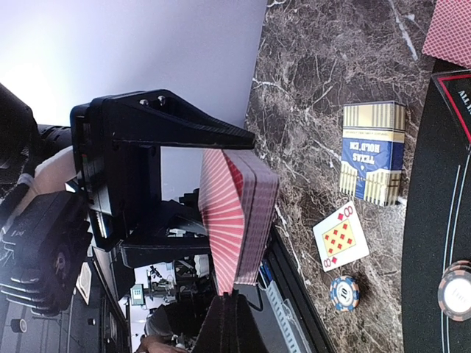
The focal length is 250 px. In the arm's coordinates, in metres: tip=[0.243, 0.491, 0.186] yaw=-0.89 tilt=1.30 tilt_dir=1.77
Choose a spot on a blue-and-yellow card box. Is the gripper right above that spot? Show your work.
Blue-and-yellow card box: at (373, 134)
Going straight down, the gripper lands at: (229, 304)
Gap right in the picture ≈ -0.059 m (as if seen from straight overhead; perspective puts the point's pixel right of the landing spot)
Gap up in the picture ≈ 0.091 m
Picture right, in the arm's axes = (cos(yaw), sin(yaw)) = (cos(-0.89), sin(-0.89)) = (0.629, -0.777)
Picture up, in the arm's axes = (-sin(yaw), cos(yaw)) = (0.777, 0.629)
Move = gap right × picture right + gap up × picture up = -0.059 × (0.629, -0.777) + 0.091 × (0.777, 0.629) = (0.034, 0.103) m
New position = tip + move = (0.243, 0.491) + (0.034, 0.103) = (0.277, 0.594) m
Distance to move = √(0.034² + 0.103²) = 0.108 m
Lined up (within 0.02 m)? 0.108 ≥ 0.02, so no
